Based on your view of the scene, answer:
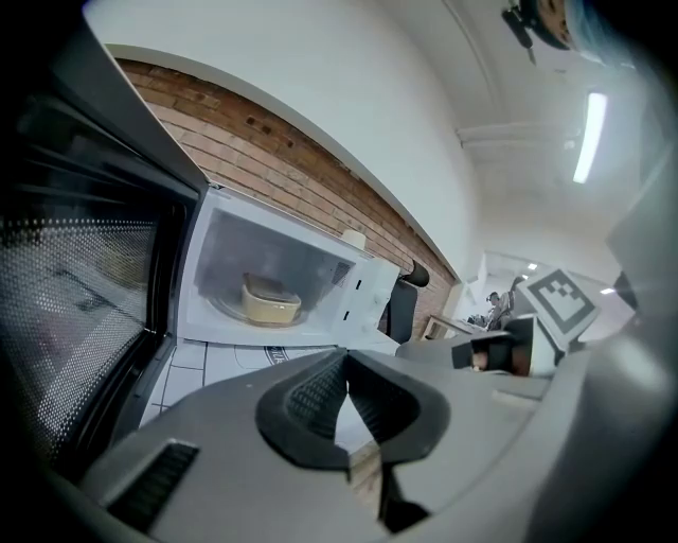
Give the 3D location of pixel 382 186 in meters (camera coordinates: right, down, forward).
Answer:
(0.224, -0.455, 0.785)

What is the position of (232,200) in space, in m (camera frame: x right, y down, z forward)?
(-0.150, -0.097, 0.186)

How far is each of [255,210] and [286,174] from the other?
0.535 meters

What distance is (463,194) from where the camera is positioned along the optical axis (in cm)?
155.2

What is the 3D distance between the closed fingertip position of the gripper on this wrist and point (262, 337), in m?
0.229

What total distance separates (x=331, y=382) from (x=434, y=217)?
4.814 ft

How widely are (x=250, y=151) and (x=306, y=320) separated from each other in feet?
2.206

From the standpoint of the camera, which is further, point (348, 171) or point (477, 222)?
point (477, 222)

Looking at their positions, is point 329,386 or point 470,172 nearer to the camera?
point 329,386

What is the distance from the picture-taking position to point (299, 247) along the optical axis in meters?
0.542

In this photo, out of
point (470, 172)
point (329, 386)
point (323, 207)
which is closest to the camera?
point (329, 386)

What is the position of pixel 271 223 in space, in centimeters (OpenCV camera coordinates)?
(-10.5, -7.3, 22.7)

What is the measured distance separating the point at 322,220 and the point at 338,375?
2.494ft

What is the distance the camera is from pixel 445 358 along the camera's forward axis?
0.102m

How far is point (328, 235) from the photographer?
0.950 ft

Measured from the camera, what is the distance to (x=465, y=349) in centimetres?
9.8

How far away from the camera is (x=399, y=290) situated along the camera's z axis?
1181mm

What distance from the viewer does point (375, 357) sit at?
0.090 metres

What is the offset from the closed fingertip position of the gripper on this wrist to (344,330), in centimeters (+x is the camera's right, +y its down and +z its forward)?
(0.1, 9.2, 26.9)

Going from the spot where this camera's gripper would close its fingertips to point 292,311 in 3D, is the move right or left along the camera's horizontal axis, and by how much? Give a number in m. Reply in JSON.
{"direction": "left", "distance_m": 0.106}

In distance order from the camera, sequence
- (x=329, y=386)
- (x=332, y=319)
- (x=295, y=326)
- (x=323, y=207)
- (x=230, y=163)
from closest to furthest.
(x=329, y=386) → (x=295, y=326) → (x=332, y=319) → (x=230, y=163) → (x=323, y=207)

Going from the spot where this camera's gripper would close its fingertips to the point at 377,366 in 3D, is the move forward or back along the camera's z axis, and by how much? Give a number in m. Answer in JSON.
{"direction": "back", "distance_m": 0.030}

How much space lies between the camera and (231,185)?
50.1 centimetres

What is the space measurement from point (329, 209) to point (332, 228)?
99mm

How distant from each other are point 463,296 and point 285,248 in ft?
10.245

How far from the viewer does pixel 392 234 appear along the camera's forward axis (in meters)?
1.122

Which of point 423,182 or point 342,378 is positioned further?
point 423,182
